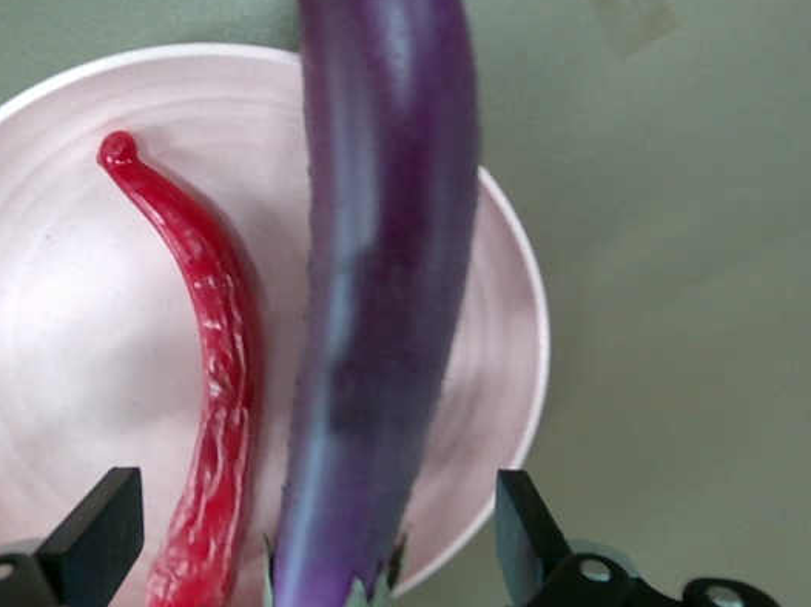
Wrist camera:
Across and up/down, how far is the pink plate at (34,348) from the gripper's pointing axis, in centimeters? Shift 9.3 centimeters left and 3.1 centimeters up.
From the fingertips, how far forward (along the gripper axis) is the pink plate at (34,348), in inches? Roughly 1.1 inches ahead of the tips.
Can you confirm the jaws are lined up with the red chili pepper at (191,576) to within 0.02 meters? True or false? False.
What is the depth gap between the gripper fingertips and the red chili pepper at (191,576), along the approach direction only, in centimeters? Roughly 1.4 centimeters.
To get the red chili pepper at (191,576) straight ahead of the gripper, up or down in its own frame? Move down.
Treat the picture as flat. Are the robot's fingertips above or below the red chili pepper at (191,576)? The robot's fingertips appear above the red chili pepper at (191,576) in the picture.
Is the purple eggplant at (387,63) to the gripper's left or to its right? The purple eggplant at (387,63)? right.
